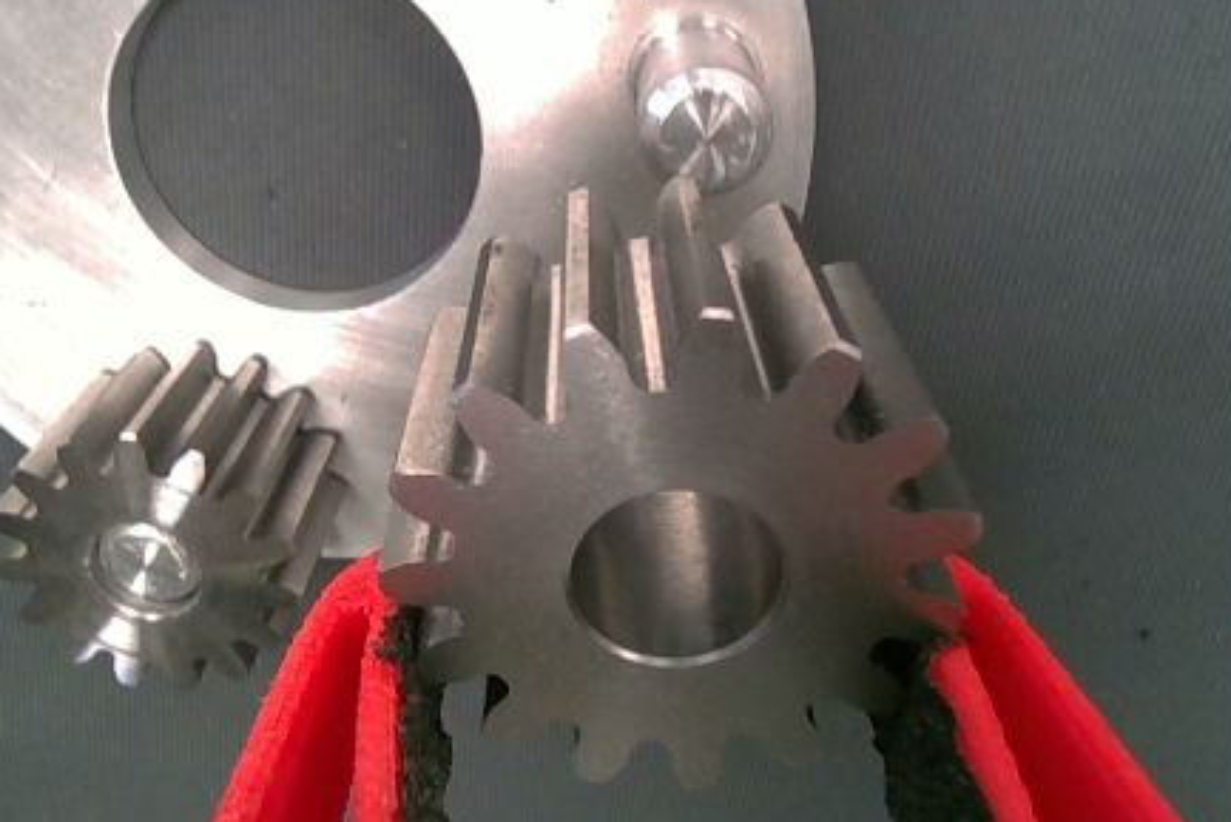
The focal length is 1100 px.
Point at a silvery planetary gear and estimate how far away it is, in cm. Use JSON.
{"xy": [652, 533], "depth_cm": 8.6}
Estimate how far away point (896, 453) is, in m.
0.07
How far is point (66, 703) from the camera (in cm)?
20.0
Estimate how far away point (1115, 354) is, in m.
0.16
